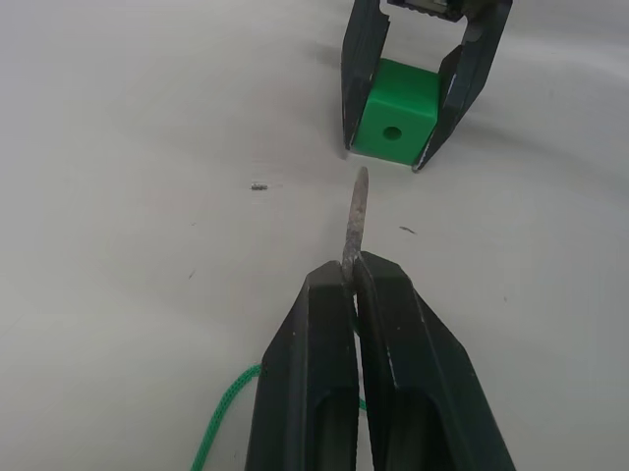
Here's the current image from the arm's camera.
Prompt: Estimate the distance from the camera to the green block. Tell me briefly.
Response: Roughly 157 mm from the viewpoint.

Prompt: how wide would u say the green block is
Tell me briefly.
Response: Just about 29 mm.

